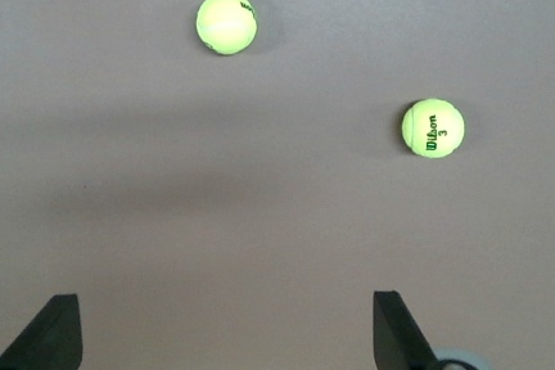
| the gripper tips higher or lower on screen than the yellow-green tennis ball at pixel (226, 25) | Lower. |
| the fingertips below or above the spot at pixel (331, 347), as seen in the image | Above. |
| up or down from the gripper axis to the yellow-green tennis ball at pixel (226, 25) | Up. |
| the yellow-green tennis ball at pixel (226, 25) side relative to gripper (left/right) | Left. |
